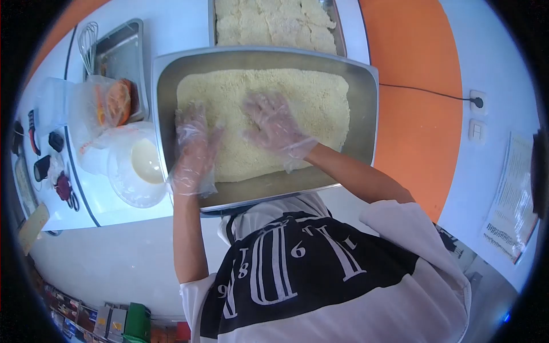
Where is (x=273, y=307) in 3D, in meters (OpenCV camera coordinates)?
(-0.005, 0.173, 0.178)

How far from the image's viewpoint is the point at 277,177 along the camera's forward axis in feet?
1.458

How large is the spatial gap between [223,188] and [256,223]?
0.430 ft

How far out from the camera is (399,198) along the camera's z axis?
280mm

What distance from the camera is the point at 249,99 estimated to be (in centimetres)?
40.0

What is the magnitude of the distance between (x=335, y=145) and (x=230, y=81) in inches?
14.33

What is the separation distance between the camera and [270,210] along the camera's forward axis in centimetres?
46.4

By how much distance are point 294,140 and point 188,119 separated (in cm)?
24.4

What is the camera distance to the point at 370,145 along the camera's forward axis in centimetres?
44.1

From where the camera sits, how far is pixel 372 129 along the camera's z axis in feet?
1.385

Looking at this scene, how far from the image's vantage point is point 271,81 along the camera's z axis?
1.362 feet

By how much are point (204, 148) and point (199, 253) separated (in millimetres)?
212

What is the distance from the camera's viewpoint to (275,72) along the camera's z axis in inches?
15.88

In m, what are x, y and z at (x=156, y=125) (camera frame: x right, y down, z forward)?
(-0.222, -0.088, 0.255)

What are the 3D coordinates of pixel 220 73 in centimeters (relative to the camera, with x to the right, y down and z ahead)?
(-14.2, -24.6, 36.4)

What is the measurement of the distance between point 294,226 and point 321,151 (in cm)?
16.8

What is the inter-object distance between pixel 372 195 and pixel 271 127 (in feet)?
0.841

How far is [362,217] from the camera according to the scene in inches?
9.78
